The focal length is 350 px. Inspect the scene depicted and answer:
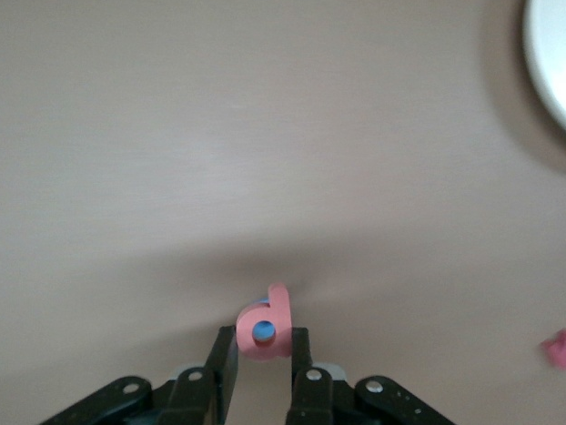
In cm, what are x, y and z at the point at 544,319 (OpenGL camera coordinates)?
(20.3, -8.3, -27.0)

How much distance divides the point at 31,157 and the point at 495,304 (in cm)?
33.5

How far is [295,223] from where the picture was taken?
0.789ft

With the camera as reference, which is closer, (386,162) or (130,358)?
(130,358)

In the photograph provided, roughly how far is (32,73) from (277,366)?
0.242m

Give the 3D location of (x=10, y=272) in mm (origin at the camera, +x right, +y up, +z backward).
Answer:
(-165, -36, -213)

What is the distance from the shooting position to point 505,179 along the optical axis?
0.872 ft

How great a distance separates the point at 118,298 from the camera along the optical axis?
0.222 m

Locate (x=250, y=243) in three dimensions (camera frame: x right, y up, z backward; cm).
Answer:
(-2.2, -2.1, -23.6)

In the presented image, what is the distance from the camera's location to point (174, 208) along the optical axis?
0.228 meters

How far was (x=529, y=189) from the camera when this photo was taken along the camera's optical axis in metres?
0.269

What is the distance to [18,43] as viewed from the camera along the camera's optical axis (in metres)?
0.215

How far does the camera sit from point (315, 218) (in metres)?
0.243

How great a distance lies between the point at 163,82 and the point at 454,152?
0.211m

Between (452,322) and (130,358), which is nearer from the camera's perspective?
(130,358)

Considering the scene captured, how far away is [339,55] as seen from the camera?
9.70 inches

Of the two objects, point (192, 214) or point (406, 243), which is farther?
point (406, 243)

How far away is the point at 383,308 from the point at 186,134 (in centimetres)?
18.1

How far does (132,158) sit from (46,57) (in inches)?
3.13

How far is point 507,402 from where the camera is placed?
264 millimetres

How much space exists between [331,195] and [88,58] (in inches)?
7.04
